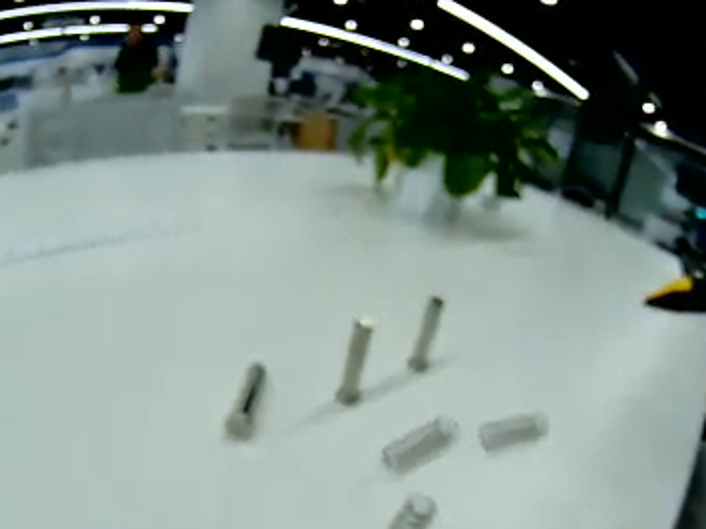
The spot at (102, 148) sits 92 cm from the camera.
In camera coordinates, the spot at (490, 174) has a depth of 68 cm.
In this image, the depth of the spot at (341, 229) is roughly 60 cm.
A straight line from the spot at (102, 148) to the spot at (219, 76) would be 395 cm long.
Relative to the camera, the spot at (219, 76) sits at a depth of 430 cm.
